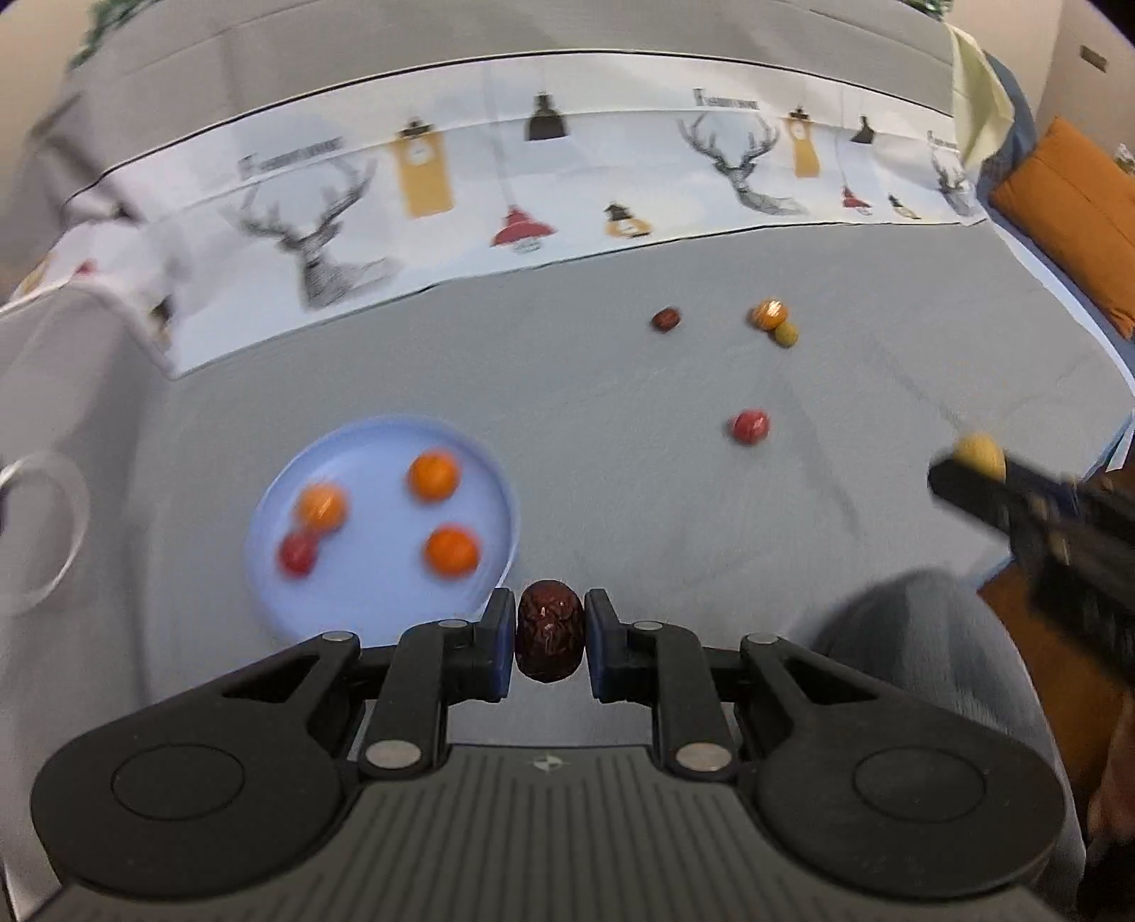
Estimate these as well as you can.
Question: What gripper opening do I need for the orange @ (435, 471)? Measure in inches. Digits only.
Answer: 1.6

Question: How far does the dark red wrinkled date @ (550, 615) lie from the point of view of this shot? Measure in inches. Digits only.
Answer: 5.1

